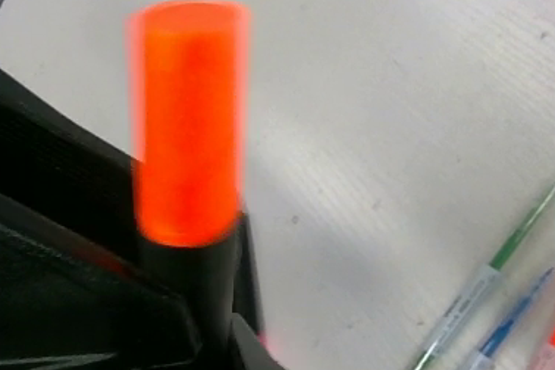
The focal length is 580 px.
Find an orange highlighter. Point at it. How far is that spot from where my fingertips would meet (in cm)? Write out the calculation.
Where the fingertips would meet: at (195, 315), depth ≈ 14.9 cm
Orange highlighter: at (187, 44), depth ≈ 6.8 cm
Forward = object depth - fingertip depth = 6.8 - 14.9 = -8.1 cm
Right of the fingertips ≈ 0.0 cm
Down from the fingertips ≈ -4.2 cm
Distance = sqrt(forward^2 + right^2 + down^2) = sqrt((-8.1)^2 + 0.0^2 + (-4.2)^2) = 9.1 cm
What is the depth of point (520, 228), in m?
0.247
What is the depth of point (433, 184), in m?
0.270
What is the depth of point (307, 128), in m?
0.313
